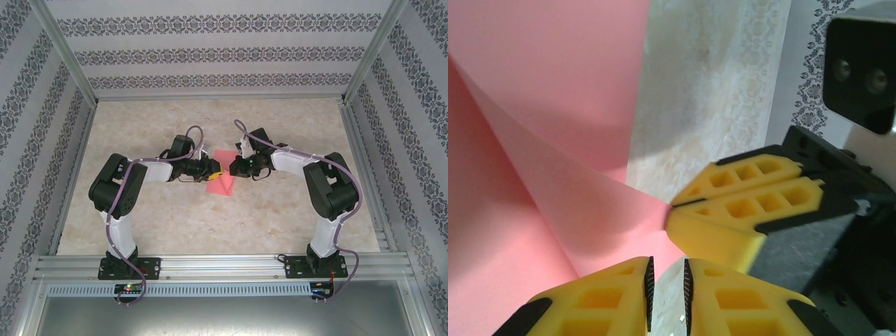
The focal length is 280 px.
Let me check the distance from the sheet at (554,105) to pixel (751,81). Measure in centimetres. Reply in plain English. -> Around 31.2 cm.
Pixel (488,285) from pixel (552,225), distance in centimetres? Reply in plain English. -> The distance is about 2.9 cm.
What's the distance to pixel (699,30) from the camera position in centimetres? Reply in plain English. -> Close to 19.2 cm.
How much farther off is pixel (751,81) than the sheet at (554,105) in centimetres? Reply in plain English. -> 25.7 cm.
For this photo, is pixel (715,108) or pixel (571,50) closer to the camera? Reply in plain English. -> Pixel (571,50).
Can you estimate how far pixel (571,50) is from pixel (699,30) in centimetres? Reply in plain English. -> Approximately 12.0 cm.
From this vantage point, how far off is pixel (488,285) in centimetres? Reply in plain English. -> It's about 9.3 cm away.
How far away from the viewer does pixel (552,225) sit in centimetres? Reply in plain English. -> 11.1 cm, roughly.
